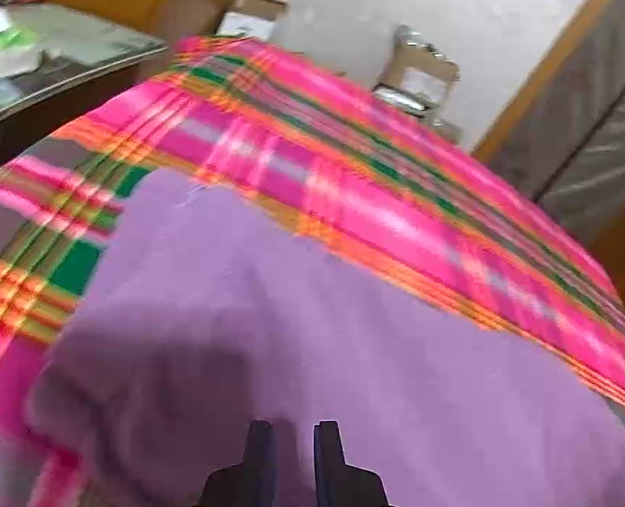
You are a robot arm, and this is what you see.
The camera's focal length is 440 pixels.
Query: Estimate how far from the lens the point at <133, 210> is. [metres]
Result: 0.180
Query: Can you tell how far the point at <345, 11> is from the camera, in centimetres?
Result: 128.1
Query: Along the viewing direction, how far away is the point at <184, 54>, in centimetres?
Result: 60.2
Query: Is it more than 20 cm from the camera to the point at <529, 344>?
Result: Yes
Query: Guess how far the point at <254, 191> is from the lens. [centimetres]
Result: 29.8
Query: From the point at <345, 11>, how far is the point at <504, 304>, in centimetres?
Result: 124.8
